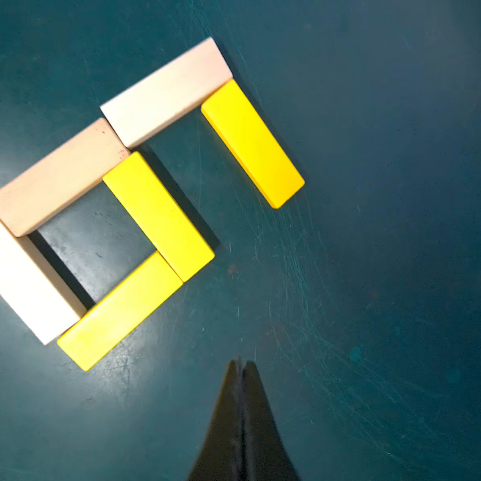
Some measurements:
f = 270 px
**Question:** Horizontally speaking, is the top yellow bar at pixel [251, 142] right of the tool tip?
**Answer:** yes

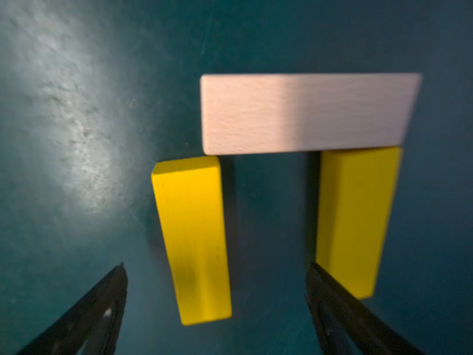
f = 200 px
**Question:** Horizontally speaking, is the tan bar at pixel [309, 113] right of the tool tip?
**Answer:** yes

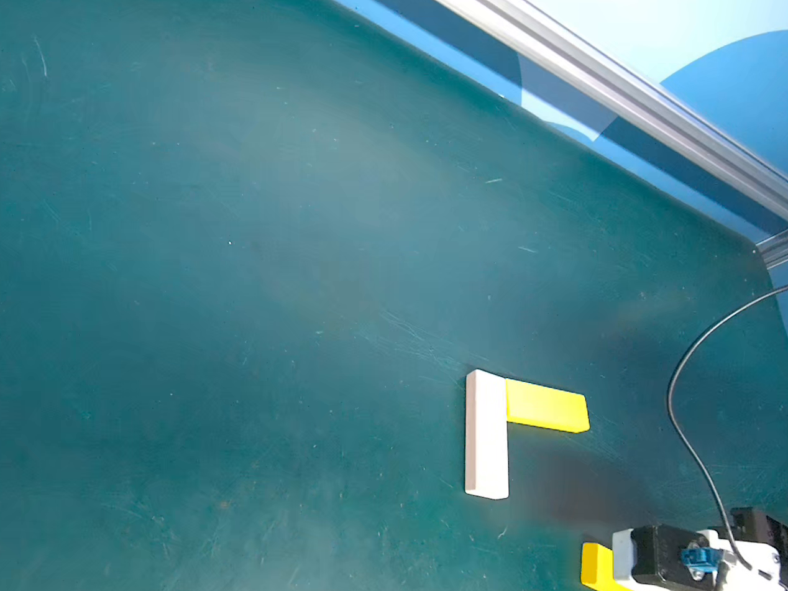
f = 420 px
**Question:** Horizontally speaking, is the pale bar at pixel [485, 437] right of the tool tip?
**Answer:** yes

